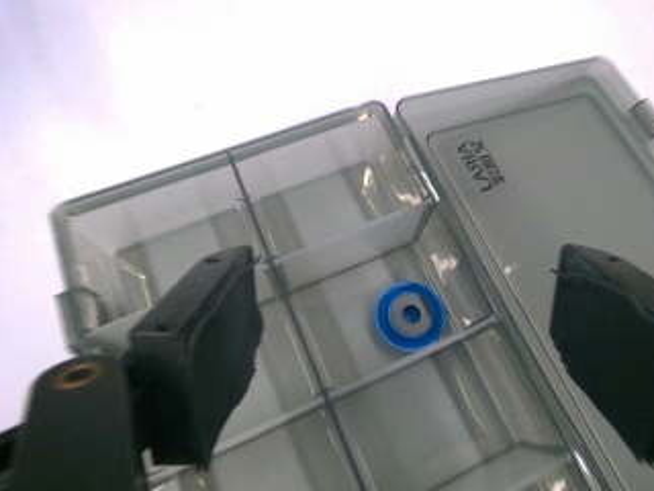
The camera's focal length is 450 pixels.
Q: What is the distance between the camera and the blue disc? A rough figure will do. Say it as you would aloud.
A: nineteen centimetres
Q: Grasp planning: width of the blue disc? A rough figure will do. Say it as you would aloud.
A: three centimetres
